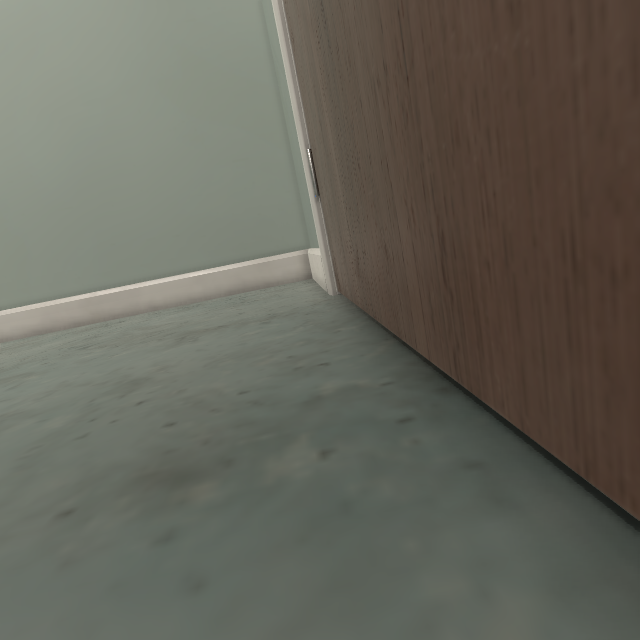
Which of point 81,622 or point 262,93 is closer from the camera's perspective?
point 81,622

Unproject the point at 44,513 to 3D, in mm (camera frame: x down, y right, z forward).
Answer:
(109, -156, 215)

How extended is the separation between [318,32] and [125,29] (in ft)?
3.31

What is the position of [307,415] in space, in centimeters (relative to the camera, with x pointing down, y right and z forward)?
(6.8, -0.9, 27.1)

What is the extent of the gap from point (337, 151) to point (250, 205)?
80.3cm

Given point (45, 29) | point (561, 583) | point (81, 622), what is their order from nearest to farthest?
point (561, 583) < point (81, 622) < point (45, 29)

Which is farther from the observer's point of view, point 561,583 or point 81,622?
point 81,622

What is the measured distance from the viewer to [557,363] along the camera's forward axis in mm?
149

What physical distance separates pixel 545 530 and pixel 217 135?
1.30 m

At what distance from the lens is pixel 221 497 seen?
19.7 centimetres

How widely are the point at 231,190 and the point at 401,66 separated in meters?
1.08

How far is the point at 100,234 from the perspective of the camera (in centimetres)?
121.2

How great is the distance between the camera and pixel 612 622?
0.348ft

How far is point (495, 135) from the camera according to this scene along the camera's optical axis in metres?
0.16

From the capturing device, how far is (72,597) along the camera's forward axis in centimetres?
15.2

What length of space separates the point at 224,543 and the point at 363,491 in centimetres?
6.6

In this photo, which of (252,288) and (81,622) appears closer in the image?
(81,622)

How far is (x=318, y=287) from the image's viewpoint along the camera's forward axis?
1.01m

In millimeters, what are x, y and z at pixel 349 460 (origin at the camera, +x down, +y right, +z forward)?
(76, 16, 207)

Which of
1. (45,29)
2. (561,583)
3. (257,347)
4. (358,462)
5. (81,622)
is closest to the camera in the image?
(561,583)

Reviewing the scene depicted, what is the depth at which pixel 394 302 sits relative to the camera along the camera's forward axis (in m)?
0.37

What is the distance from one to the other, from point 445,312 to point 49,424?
37.2 cm

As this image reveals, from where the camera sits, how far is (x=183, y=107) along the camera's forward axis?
116.9 centimetres
